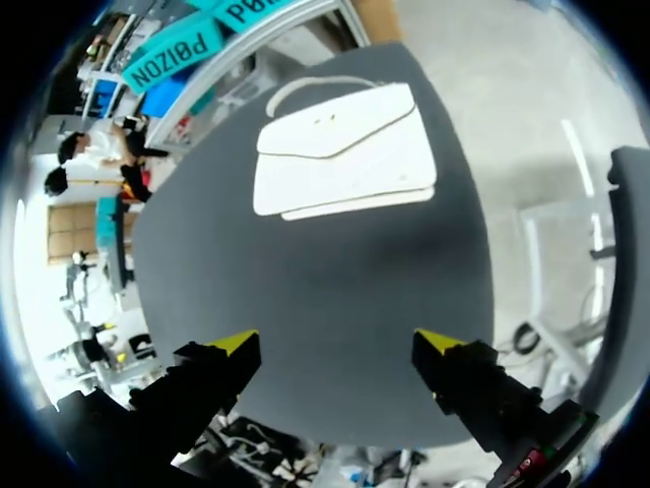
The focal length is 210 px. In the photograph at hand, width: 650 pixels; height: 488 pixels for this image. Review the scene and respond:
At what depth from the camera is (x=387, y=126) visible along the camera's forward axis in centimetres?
17.8

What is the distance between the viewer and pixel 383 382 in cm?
26.1

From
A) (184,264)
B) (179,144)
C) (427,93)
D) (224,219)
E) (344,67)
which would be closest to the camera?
(427,93)

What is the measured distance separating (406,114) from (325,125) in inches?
3.36

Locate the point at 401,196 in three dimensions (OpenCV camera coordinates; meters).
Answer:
(0.074, -0.063, 0.230)

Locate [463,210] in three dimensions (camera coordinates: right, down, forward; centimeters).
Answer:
(14.4, -4.7, 20.9)

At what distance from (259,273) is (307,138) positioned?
21.7 cm

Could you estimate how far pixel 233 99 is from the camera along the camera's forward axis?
2.791 feet

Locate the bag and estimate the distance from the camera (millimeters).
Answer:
[345,151], 195 millimeters

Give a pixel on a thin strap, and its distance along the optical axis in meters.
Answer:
(291, 86), 0.265 meters

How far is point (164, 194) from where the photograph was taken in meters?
0.471

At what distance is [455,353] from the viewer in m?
0.071

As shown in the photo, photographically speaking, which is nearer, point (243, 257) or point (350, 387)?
point (350, 387)

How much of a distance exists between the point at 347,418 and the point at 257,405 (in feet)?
0.746

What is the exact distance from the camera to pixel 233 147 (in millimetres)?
337

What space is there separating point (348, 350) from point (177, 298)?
0.492 m

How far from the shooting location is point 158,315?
22.07 inches

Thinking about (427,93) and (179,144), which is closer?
(427,93)

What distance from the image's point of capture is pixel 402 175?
6.95 inches
